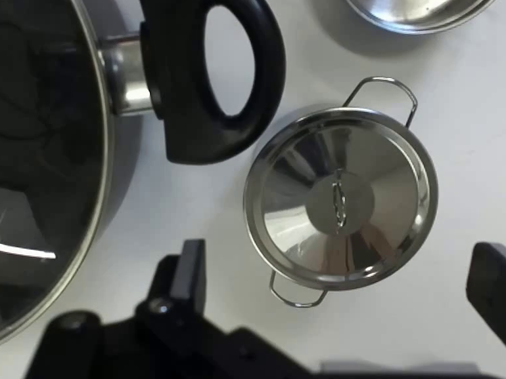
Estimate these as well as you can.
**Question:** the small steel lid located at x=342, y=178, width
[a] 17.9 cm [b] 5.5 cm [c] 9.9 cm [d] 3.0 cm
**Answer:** [c] 9.9 cm

